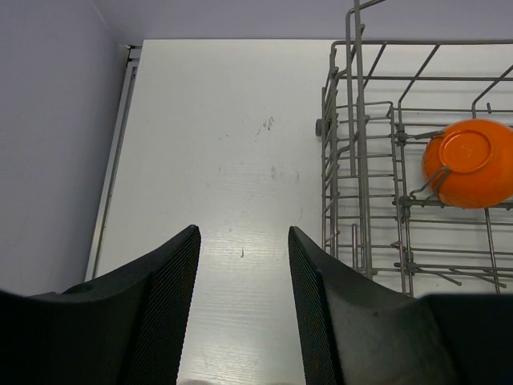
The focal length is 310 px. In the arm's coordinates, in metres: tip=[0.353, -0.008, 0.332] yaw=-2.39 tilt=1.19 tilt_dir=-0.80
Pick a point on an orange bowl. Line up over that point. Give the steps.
Orange bowl: at (474, 147)
Spot straight below the gripper: (264, 274)
Offset right in the image ≈ 0.248 m
Offset up in the image ≈ 0.135 m
Image right, in the arm's axes = (cos(yaw), sin(yaw)) = (cos(-2.39), sin(-2.39)) = (-0.731, -0.683)
Image up, in the arm's axes = (-sin(yaw), cos(yaw)) = (0.683, -0.731)
Move = offset right × image right + offset up × image up = 0.248 × (-0.731, -0.683) + 0.135 × (0.683, -0.731) = (-0.089, -0.268) m
New position = tip + move = (0.353, -0.008) + (-0.089, -0.268) = (0.264, -0.276) m
Distance to move = √((-0.089)² + (-0.268)²) = 0.282 m
Lined up before moving (within 0.02 m)? 0.282 ≥ 0.02, so no
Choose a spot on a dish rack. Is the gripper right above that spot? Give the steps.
Dish rack: at (378, 212)
Spot straight below the gripper: (264, 274)
Offset right in the image ≈ 0.168 m
Offset up in the image ≈ 0.089 m
Image right, in the arm's axes = (cos(yaw), sin(yaw)) = (cos(-2.39), sin(-2.39)) = (-0.731, -0.683)
Image up, in the arm's axes = (-sin(yaw), cos(yaw)) = (0.683, -0.731)
Move = offset right × image right + offset up × image up = 0.168 × (-0.731, -0.683) + 0.089 × (0.683, -0.731) = (-0.062, -0.180) m
New position = tip + move = (0.353, -0.008) + (-0.062, -0.180) = (0.291, -0.188) m
Distance to move = √((-0.062)² + (-0.180)²) = 0.190 m
Lined up (within 0.02 m)? 0.190 ≥ 0.02, so no
